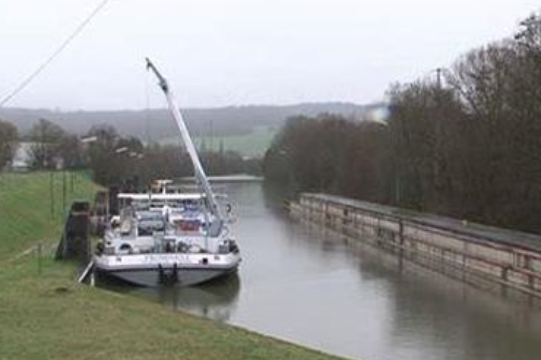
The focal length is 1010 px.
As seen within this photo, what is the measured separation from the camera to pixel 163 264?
43079 millimetres

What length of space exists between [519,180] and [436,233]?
5.67 m

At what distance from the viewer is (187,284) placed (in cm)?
4393

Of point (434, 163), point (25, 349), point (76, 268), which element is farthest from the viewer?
point (434, 163)

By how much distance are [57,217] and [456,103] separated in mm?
30537

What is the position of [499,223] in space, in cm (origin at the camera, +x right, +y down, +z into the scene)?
(1362, 257, 6016)

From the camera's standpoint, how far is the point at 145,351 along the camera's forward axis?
1824 cm

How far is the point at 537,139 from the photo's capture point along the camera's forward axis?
181 ft

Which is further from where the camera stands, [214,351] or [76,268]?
[76,268]

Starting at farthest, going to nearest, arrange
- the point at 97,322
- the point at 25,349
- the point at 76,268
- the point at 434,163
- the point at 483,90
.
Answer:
the point at 434,163, the point at 483,90, the point at 76,268, the point at 97,322, the point at 25,349

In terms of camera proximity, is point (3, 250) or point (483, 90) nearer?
point (3, 250)

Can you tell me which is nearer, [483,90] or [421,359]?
[421,359]

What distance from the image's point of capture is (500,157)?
2345 inches

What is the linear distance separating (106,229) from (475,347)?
34.6 metres

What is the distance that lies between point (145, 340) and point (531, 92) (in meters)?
38.5

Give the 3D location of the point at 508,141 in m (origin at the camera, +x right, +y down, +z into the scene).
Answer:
(13.66, -2.23, 58.09)

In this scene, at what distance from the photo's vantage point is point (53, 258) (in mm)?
44838

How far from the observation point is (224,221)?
180 feet

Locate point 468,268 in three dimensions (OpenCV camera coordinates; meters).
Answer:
(9.64, 4.30, 49.14)

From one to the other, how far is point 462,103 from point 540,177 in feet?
48.5

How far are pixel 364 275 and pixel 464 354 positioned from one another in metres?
21.6

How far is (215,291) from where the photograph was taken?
139 ft

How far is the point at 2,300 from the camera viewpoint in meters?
25.0
